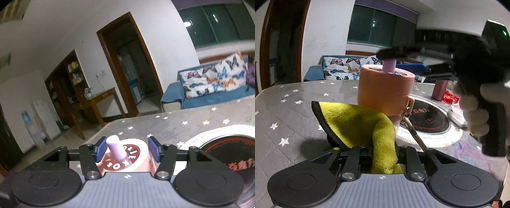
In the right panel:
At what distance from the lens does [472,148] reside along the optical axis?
0.239m

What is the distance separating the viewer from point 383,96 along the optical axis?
0.153 m

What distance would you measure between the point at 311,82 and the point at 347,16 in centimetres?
183.4

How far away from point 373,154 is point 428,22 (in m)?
3.678

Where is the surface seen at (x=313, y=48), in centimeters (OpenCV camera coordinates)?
(-113.0, -106.9, 148.8)

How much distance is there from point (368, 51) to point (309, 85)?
7.997 ft

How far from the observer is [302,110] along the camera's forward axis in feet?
0.864

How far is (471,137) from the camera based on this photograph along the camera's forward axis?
28.6cm

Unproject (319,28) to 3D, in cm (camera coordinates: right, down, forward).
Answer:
(-101.7, -138.3, 135.7)

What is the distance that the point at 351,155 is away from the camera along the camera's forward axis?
83mm

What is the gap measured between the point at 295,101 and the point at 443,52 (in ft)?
1.273

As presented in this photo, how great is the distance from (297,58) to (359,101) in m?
2.036

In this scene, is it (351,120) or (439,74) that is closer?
(351,120)

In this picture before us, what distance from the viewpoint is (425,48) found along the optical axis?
101 millimetres

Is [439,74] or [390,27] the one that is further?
[390,27]

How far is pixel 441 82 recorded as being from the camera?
490mm

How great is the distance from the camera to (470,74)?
0.113 meters

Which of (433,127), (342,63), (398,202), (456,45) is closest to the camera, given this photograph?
(398,202)

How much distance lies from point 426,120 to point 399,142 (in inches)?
5.89

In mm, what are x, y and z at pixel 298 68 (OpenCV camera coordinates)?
(-1393, -738, 1507)

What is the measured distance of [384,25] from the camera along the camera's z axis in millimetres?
2458

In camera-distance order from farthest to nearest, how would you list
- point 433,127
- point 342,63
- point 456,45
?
point 342,63
point 433,127
point 456,45
